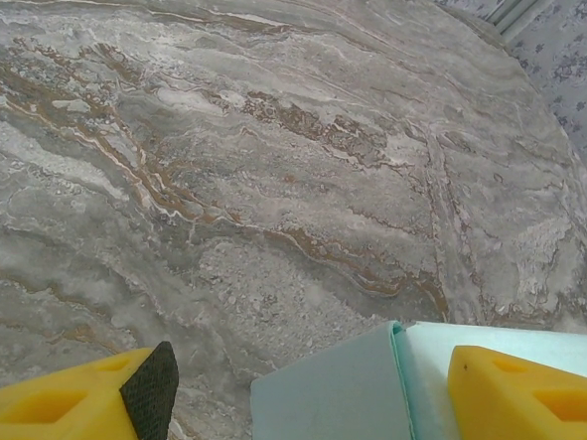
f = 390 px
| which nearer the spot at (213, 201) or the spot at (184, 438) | spot at (184, 438) |
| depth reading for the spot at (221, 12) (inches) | 11.4 |
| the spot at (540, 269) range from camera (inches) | 13.1 |
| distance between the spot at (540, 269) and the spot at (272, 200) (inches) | 10.1 |
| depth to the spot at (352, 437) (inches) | 4.2 |
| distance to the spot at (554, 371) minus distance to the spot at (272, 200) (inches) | -6.2 |
